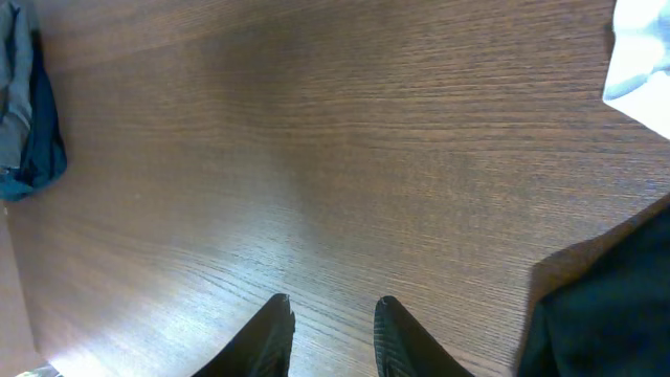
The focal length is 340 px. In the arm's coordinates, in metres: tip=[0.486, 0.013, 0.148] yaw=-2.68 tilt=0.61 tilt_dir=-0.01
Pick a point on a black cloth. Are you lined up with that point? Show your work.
Black cloth: pixel (599, 335)
Spot straight below the gripper: (458, 207)
Gap right in the picture ≈ 0.080 m
Gap up in the picture ≈ -0.055 m
Picture right, in the arm's axes = (cos(yaw), sin(yaw)) = (cos(-2.68), sin(-2.68)) = (-0.895, -0.445)
Picture up, in the arm's axes = (-sin(yaw), cos(yaw)) = (0.445, -0.895)
Move = gap right · picture right + gap up · picture up = 0.080 · (-0.895, -0.445) + (-0.055) · (0.445, -0.895) = (-0.096, 0.014) m
Goal = tip + move = (0.486, 0.013) + (-0.096, 0.014) = (0.390, 0.027) m
Length of the move = √((-0.096)² + 0.014²) = 0.097 m
Lined up (within 0.02 m)? 0.097 ≥ 0.02, so no
